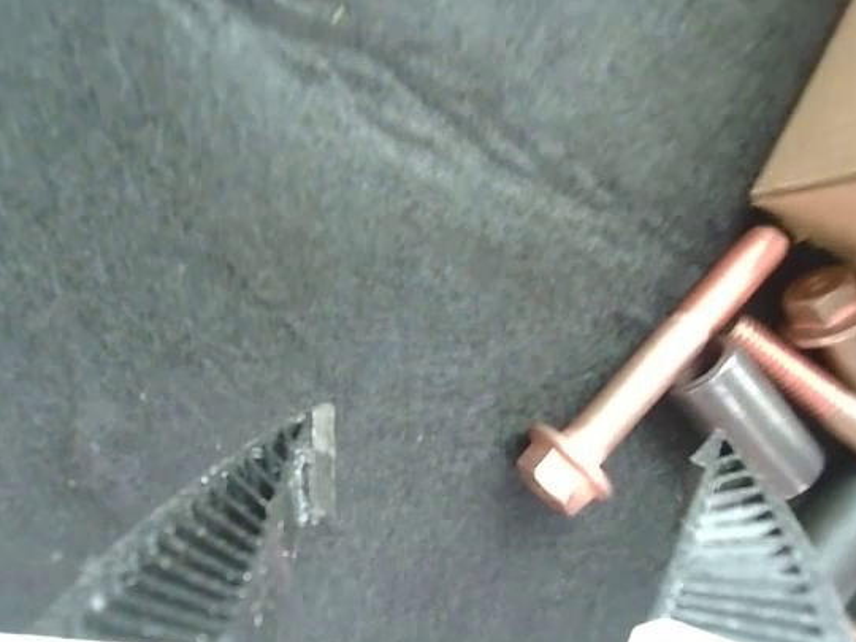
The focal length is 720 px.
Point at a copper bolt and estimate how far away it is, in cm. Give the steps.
Position in the image: (658, 368)
Edge pixels: (543, 498), (716, 263)
Apparent size = √((716 − 543)² + (498 − 263)²) = 292 px
Physical size ≈ 6.0 cm
Distance from the camera = focal length × physical size ÷ apparent size = 720 × 6.0 ÷ 292 = 14.8 cm
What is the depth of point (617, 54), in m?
0.146
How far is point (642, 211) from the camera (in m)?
0.148
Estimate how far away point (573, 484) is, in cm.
13.4
